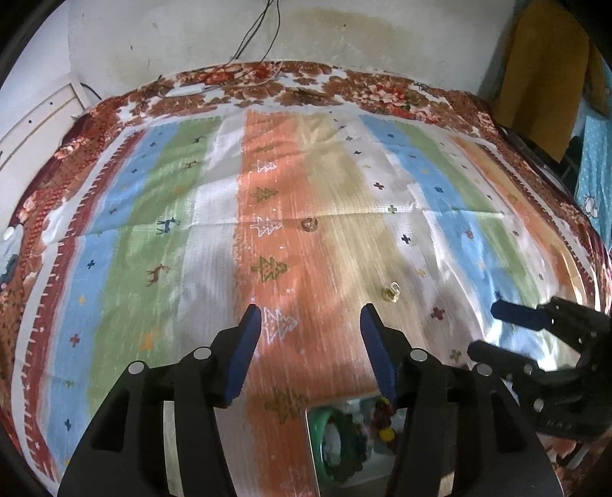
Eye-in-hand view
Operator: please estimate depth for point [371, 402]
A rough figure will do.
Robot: Its depth is about 17cm.
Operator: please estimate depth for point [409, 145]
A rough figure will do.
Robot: Its depth is about 51cm.
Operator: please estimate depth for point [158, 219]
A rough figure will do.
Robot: Its depth is about 29cm.
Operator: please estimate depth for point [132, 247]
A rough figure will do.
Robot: Its depth is about 25cm.
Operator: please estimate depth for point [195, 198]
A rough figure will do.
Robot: Its depth is about 32cm.
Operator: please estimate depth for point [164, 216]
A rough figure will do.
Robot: Its depth is about 29cm.
